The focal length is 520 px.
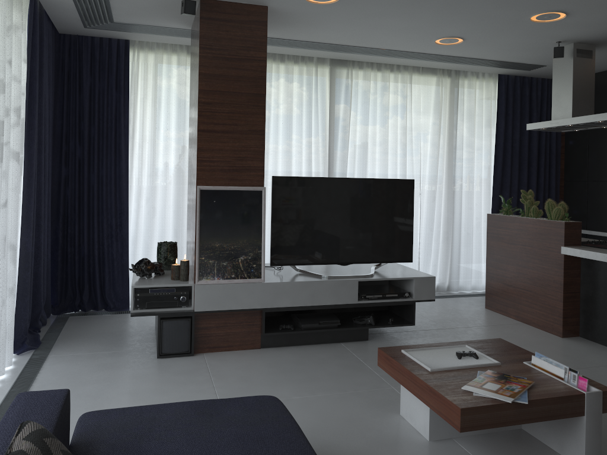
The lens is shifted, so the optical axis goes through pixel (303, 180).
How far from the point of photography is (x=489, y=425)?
2.18 meters

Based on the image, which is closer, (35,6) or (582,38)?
(35,6)

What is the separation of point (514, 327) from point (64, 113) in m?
4.48

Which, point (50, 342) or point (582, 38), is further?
point (582, 38)

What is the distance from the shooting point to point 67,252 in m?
4.81

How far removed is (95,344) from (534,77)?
5.51 metres

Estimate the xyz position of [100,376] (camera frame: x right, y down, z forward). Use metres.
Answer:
(-1.28, 1.23, 3.29)

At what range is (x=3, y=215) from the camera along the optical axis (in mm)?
3155

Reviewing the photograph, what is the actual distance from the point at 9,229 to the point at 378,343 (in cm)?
275

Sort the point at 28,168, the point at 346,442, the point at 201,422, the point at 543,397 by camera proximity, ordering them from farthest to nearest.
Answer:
the point at 28,168, the point at 346,442, the point at 543,397, the point at 201,422

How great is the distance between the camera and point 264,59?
389cm

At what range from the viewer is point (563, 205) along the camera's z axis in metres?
4.50

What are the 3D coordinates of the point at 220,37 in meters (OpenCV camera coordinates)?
(-0.60, -1.04, 3.79)

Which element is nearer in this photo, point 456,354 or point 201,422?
point 201,422

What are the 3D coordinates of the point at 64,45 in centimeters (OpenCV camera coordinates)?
(-217, -124, 477)

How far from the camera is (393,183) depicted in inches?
172

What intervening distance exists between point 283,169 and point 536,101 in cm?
321

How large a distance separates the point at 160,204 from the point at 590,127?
13.5ft

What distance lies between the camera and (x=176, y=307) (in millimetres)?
3738

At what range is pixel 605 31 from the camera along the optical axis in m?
4.34

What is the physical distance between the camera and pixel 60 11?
4.13m

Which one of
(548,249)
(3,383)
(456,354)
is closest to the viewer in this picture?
(456,354)

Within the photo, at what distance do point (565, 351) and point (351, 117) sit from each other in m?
3.02
